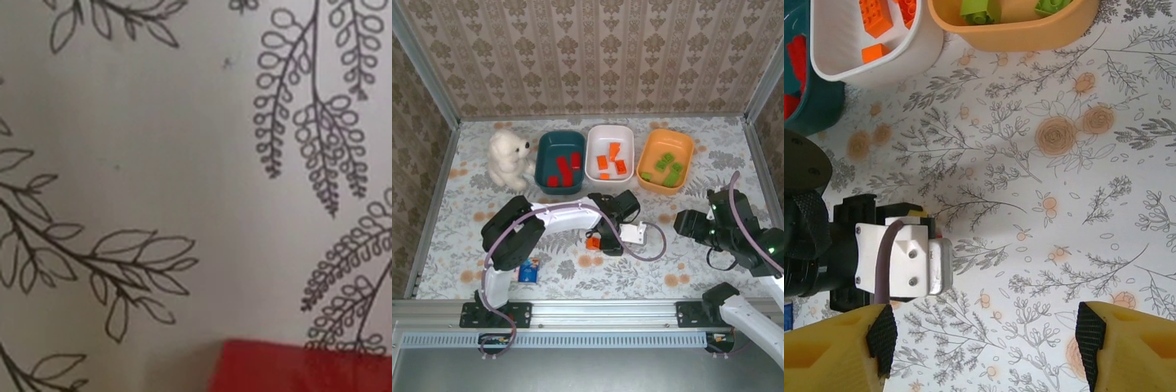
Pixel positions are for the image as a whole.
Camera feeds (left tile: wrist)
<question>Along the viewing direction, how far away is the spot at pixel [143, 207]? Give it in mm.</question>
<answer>about 90 mm</answer>
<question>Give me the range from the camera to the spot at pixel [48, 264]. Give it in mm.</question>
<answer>about 94 mm</answer>
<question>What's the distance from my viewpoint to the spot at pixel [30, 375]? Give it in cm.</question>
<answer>about 9.8 cm</answer>
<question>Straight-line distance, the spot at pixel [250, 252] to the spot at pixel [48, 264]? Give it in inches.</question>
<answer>about 0.9 in</answer>
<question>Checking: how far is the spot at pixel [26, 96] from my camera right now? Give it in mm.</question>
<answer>about 89 mm</answer>
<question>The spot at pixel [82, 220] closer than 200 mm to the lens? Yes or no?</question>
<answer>yes</answer>
